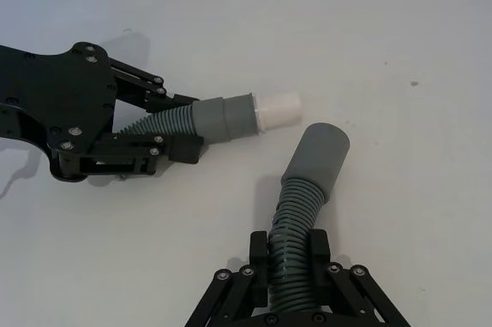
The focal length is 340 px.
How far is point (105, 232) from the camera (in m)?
0.191
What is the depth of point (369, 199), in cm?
18.0
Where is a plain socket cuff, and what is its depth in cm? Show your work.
Location: (318, 152)
Edges: (296, 147), (340, 168)
Span in the image = sqrt((340 - 296)^2 + (168 - 147)^2) = 49 px
True span ≈ 2.6 cm
Depth = focal length * true span / span in the image = 340 * 2.6 / 49 = 18.0 cm
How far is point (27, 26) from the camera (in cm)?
28.8
